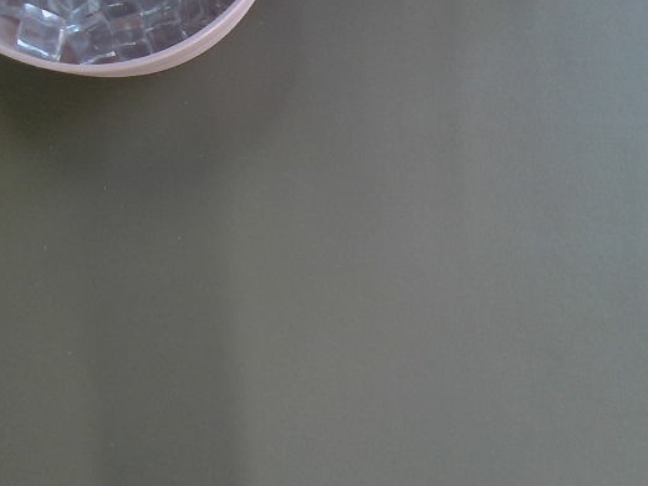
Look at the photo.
Compute the norm of the vector from pixel 327,392 to pixel 301,373. (Unit: m)
=> 0.020 m.
Please report the distance between the lens and pixel 127,320.
a. 0.179 m
b. 0.087 m
c. 0.366 m
=> c
does the camera sit more than 0.27 m from pixel 292,421
a. No
b. Yes
=> b
Work out how far pixel 333,428 is from pixel 127,320.
a. 0.261 m
b. 0.148 m
=> b
What depth does the camera see pixel 301,373 at?
a. 0.751 m
b. 0.370 m
=> b
quick q: pixel 327,392 under 0.7 m from the cam?
a. Yes
b. No
=> a
